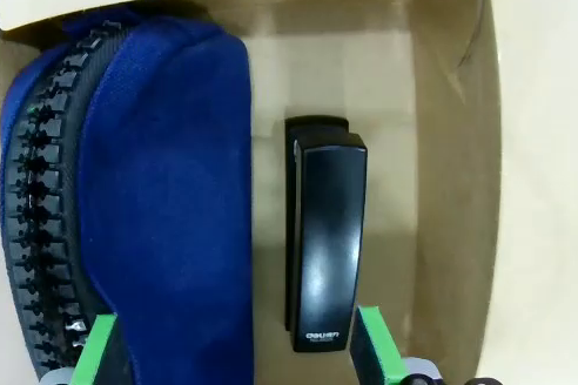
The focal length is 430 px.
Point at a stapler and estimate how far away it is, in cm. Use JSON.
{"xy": [328, 243], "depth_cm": 18.4}
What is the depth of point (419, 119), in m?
0.209
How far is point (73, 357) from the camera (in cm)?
13.5
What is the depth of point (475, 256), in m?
0.159
